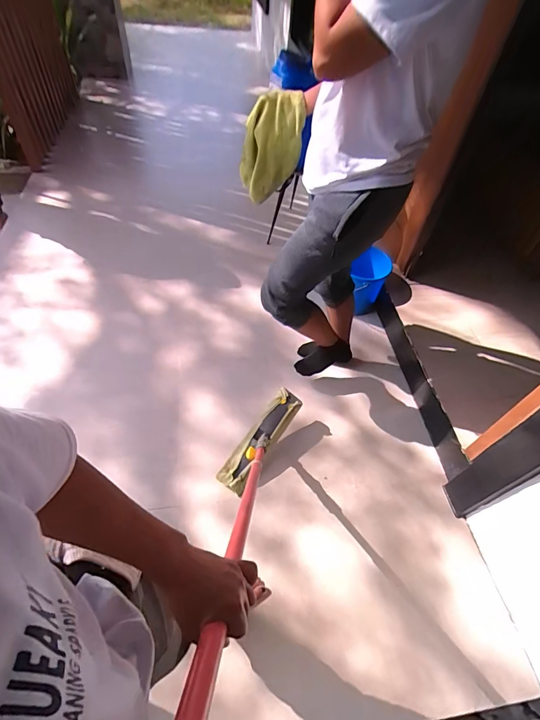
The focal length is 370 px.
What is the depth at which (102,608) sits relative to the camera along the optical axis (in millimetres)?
363

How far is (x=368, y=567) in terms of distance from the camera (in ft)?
3.592

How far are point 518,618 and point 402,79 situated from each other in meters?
1.348

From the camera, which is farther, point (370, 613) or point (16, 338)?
point (16, 338)

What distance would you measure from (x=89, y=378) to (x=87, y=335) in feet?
0.676

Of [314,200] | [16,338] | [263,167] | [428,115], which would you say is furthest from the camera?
[16,338]

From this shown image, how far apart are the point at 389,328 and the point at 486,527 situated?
825mm

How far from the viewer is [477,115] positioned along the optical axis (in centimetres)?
122.0

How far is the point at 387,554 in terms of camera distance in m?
1.115

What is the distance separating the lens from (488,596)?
106.0cm

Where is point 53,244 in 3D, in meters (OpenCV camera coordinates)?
(-1.204, -0.645, 2.037)

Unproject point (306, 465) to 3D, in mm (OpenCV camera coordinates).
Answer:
(128, 368, 1275)

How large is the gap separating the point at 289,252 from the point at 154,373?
2.751 ft

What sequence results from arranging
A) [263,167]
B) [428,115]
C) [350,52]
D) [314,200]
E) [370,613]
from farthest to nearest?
[263,167] → [370,613] → [314,200] → [428,115] → [350,52]

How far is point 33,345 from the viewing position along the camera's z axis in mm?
1514

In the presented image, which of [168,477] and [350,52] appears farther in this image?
[168,477]

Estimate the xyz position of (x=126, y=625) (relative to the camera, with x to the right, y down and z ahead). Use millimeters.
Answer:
(-143, 265, 365)

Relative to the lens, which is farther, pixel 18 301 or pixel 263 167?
pixel 18 301

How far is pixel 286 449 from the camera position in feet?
4.317

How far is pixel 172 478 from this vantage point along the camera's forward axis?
3.932ft

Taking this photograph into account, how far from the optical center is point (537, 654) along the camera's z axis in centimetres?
95.9

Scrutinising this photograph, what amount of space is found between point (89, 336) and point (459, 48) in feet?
5.058

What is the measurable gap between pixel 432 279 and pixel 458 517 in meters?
1.014
